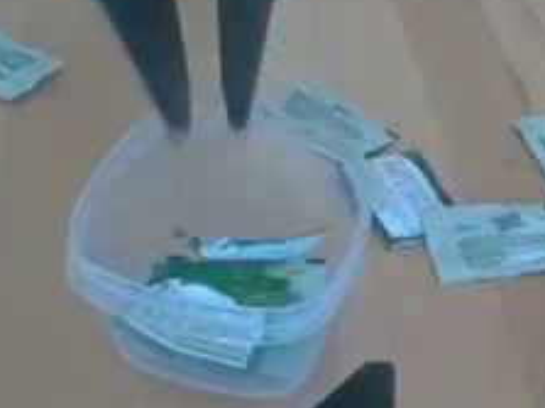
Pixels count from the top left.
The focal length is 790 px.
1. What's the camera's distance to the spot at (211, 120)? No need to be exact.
36 cm
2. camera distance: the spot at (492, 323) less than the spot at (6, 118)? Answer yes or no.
Yes
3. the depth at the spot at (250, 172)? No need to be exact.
34 cm
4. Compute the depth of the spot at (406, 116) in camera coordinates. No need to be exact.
37 cm
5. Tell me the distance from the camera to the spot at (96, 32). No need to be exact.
41 cm
